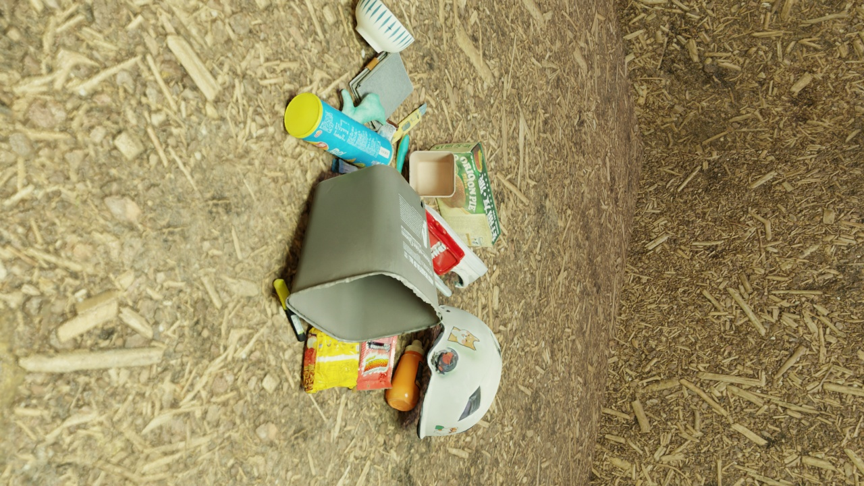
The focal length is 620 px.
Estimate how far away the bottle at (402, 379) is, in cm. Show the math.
Edge pixels: (420, 340), (391, 407)
Actual span across the view ~ 14.7 cm
Apparent span = sqrt((420 - 391)**2 + (407 - 340)**2) = 73 px
Distance from the camera = focal length * actual span / apparent span = 620 * 14.7 / 73 = 124.8 cm
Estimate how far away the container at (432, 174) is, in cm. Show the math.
Edge pixels: (432, 150), (432, 197)
Actual span across the view ~ 9.5 cm
Apparent span = 197 - 150 = 47 px
Distance from the camera = focal length * actual span / apparent span = 620 * 9.5 / 47 = 125.3 cm
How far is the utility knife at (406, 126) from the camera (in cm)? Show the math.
Edge pixels: (426, 104), (390, 141)
Actual span across the view ~ 10.5 cm
Apparent span = sqrt((426 - 390)**2 + (141 - 104)**2) = 52 px
Distance from the camera = focal length * actual span / apparent span = 620 * 10.5 / 52 = 125.2 cm
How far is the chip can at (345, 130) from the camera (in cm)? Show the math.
Edge pixels: (286, 107), (391, 160)
Actual span across the view ~ 19.4 cm
Apparent span = sqrt((391 - 286)**2 + (160 - 107)**2) = 118 px
Distance from the camera = focal length * actual span / apparent span = 620 * 19.4 / 118 = 101.9 cm
